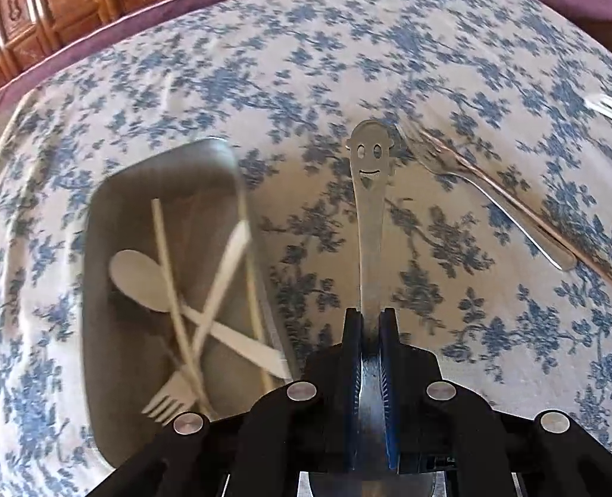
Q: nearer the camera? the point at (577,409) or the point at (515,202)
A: The point at (577,409).
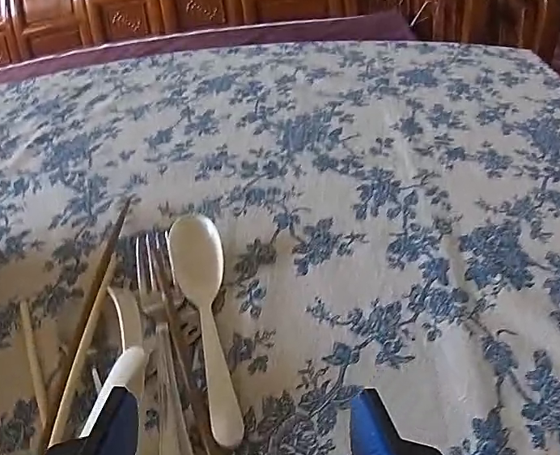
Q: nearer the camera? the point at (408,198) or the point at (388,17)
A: The point at (408,198).
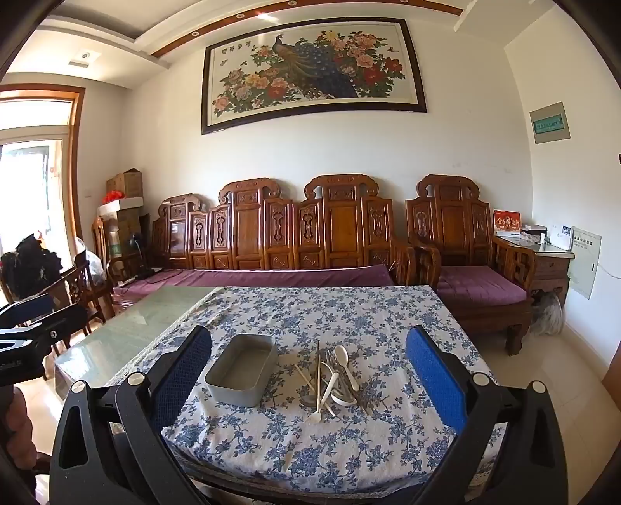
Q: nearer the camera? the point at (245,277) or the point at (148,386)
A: The point at (148,386).
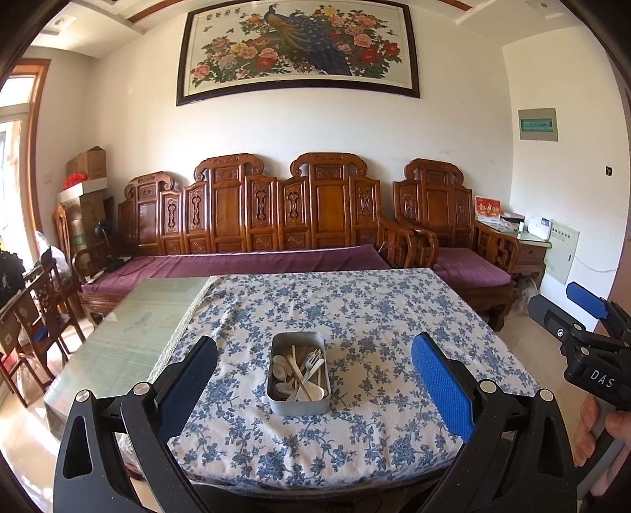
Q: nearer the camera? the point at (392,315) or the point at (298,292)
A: The point at (392,315).
